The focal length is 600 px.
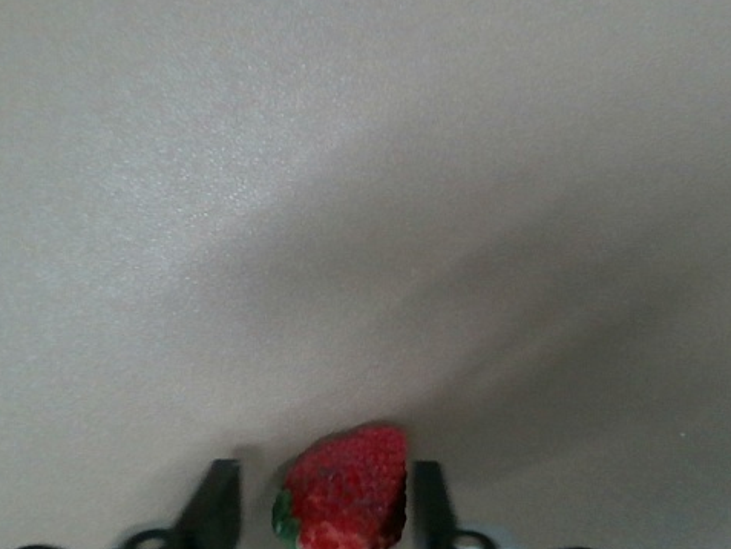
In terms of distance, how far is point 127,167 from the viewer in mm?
153

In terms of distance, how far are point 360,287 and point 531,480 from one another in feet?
0.231

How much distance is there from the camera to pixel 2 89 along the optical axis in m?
0.151

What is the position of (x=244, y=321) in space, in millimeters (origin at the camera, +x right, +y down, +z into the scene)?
(-32, 12, 158)

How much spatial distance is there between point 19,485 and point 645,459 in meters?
0.172

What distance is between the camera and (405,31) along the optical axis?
150mm

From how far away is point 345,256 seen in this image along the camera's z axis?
156 mm

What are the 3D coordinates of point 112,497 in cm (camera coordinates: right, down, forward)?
(-7.0, 6.1, 16.3)

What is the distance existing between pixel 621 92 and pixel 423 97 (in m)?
0.051

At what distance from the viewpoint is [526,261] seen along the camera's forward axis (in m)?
0.156

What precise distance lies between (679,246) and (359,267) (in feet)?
0.276

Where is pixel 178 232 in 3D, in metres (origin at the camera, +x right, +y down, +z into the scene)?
(-0.049, -0.011, 0.155)

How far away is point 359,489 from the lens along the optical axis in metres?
0.140

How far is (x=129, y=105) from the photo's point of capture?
0.151m

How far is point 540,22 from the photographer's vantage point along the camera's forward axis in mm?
149

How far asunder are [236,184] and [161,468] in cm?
8.0

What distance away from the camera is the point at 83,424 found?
6.32 inches

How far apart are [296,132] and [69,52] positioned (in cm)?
6.2
